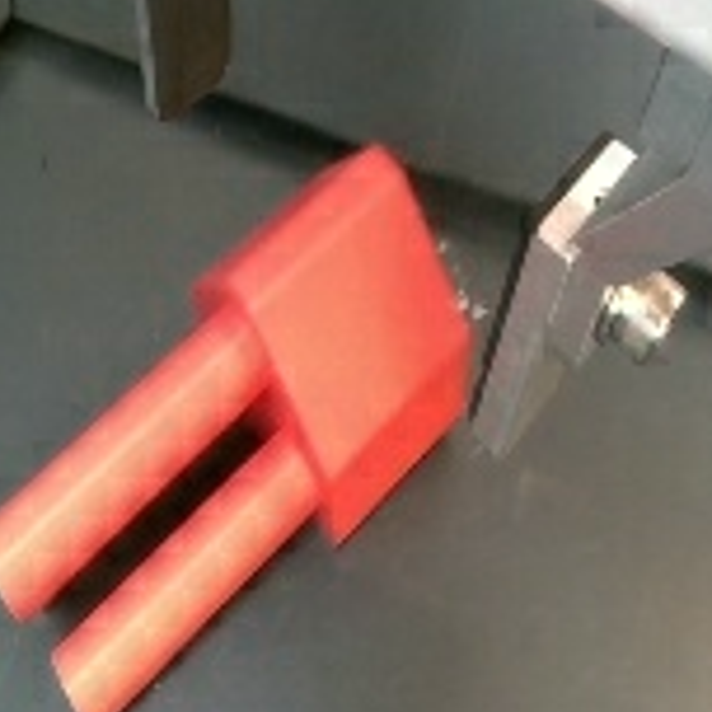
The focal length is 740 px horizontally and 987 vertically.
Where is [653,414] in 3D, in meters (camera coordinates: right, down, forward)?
(0.075, 0.011, 0.193)

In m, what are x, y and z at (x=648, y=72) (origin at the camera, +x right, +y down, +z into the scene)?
(0.077, -0.057, 0.204)

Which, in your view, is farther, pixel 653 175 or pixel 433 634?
pixel 433 634

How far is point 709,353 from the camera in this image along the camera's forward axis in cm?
20.3

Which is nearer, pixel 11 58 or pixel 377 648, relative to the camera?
pixel 377 648

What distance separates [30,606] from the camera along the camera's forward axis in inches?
5.10

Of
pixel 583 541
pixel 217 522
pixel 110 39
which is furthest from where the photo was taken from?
pixel 110 39

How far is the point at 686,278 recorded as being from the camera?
0.212 m

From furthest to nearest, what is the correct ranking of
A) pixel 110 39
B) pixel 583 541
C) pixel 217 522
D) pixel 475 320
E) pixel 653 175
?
1. pixel 110 39
2. pixel 475 320
3. pixel 583 541
4. pixel 217 522
5. pixel 653 175

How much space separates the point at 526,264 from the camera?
118 millimetres

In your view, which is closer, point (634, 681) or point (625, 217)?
point (625, 217)

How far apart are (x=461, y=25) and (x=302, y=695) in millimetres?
145

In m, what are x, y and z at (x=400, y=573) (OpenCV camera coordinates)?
(0.010, 0.038, 0.170)

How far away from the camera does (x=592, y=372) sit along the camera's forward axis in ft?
0.654

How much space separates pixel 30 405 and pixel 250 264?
82mm

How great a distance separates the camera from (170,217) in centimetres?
22.1

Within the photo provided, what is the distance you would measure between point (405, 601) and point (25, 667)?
8.6 cm

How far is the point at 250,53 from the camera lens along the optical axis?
0.761 ft

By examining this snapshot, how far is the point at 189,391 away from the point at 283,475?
2.6 cm

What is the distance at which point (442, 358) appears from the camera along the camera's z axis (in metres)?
0.161

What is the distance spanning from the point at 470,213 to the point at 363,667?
110 millimetres

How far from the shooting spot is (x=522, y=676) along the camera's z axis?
160 mm
